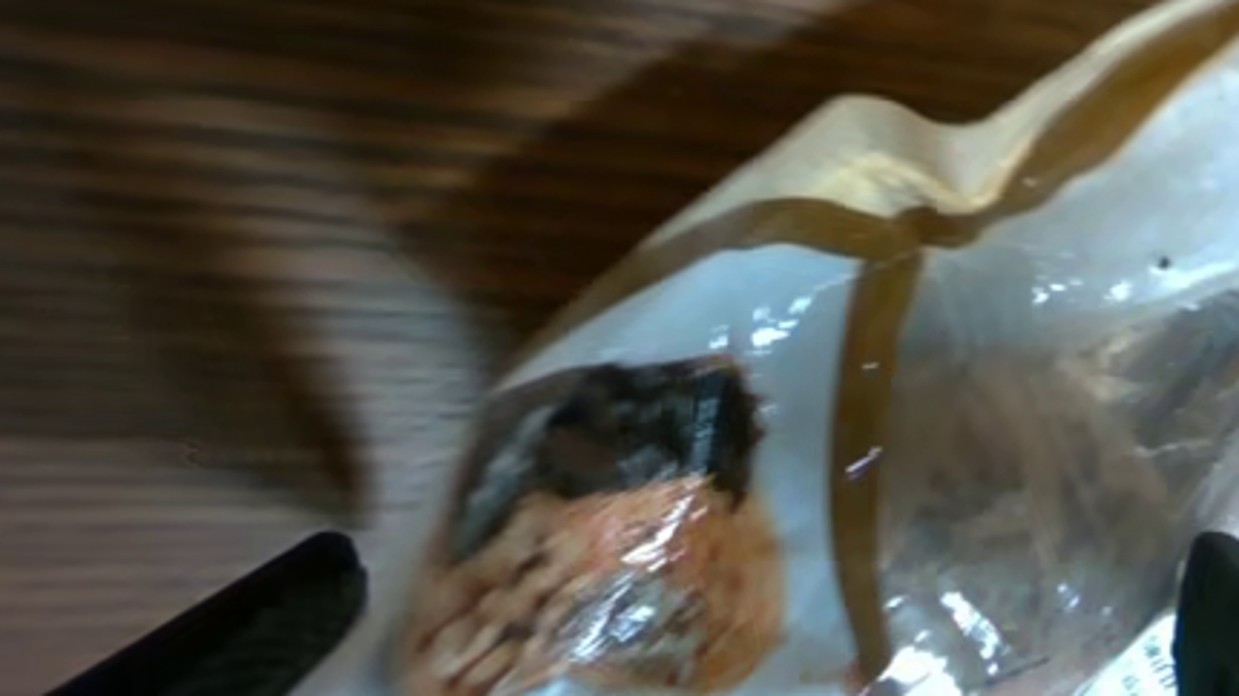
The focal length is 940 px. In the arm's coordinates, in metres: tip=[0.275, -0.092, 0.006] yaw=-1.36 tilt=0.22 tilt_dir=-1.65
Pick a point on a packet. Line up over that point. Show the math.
Packet: pixel (1228, 294)
Spot straight below the gripper: (746, 583)
Offset right in the image ≈ 0.057 m
Offset up in the image ≈ 0.022 m
Image right, in the arm's axes = (cos(yaw), sin(yaw)) = (cos(-1.36), sin(-1.36)) = (0.209, -0.978)
Image up, in the arm's axes = (-sin(yaw), cos(yaw)) = (0.978, 0.209)
Move = offset right × image right + offset up × image up = 0.057 × (0.209, -0.978) + 0.022 × (0.978, 0.209) = (0.033, -0.051) m
Target = tip + move = (0.275, -0.092) + (0.033, -0.051) = (0.308, -0.143) m
Length of the move = √(0.033² + (-0.051)²) = 0.061 m
Lined up before the move (within 0.02 m)? 0.061 ≥ 0.02, so no
